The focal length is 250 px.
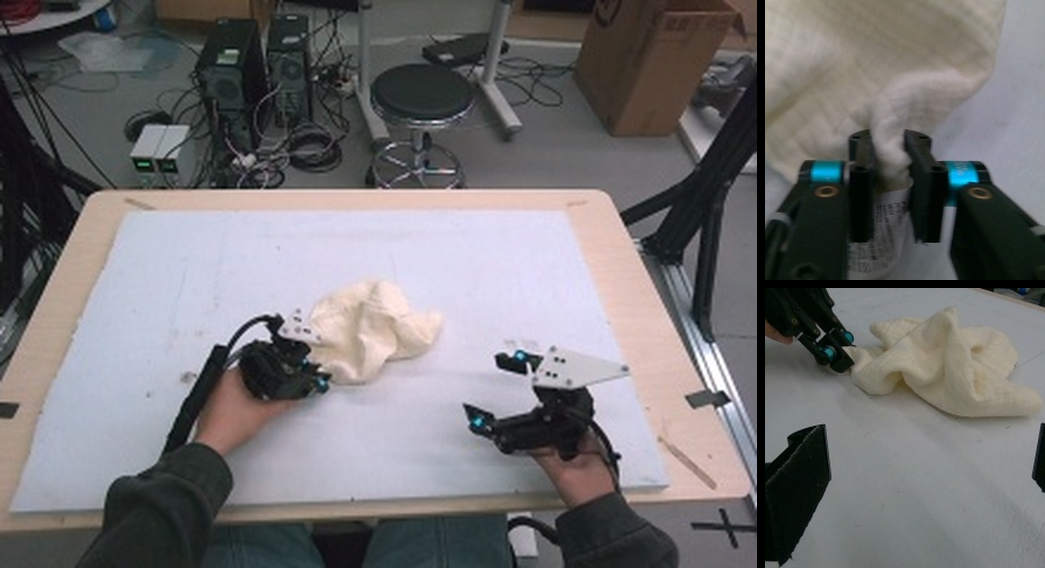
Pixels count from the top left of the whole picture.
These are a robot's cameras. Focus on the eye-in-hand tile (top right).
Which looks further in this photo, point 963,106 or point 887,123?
point 963,106

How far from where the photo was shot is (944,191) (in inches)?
2.97

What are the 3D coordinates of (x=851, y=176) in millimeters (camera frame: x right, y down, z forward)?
(-15, 11, 72)

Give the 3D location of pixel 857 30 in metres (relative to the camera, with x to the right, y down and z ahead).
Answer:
(-0.019, -0.043, 0.098)

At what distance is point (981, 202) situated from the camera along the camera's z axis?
69 mm

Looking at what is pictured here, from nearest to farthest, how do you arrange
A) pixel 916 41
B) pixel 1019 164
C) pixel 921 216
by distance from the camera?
pixel 921 216 → pixel 916 41 → pixel 1019 164

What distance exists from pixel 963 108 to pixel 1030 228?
79 millimetres

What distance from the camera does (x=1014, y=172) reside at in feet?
0.426

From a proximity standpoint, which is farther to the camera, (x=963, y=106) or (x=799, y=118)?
(x=963, y=106)

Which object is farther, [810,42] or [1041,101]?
[1041,101]

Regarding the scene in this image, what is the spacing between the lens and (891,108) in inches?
3.64

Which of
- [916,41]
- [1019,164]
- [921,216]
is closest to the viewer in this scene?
[921,216]

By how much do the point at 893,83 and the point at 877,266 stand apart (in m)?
0.066

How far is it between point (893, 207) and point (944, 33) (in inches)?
2.51

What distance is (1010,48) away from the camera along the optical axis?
0.158m

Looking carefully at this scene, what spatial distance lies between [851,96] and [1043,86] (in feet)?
0.360

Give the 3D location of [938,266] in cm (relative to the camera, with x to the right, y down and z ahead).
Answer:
(1.3, 5.2, 10.7)

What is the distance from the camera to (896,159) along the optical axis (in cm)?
8.6

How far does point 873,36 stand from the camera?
0.324 feet

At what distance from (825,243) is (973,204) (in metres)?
0.038

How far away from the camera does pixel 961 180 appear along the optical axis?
78 mm

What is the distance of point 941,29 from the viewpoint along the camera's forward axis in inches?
3.70

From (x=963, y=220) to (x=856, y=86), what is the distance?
0.206ft
